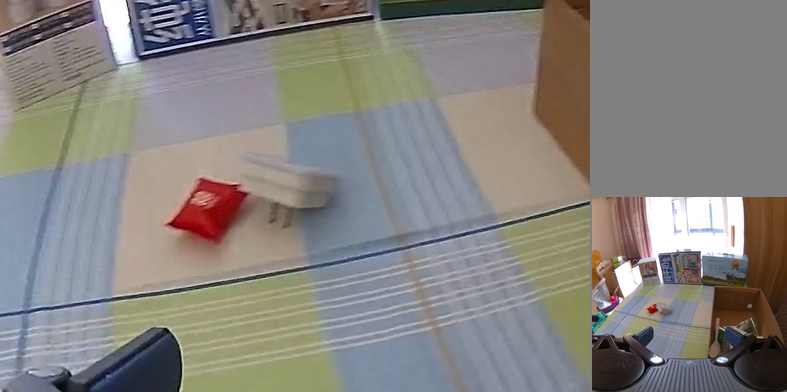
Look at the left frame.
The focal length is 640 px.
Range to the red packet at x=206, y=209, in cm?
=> about 46.3 cm
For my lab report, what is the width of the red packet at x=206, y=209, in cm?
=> about 4.0 cm
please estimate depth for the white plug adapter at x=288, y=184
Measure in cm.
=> about 44.8 cm
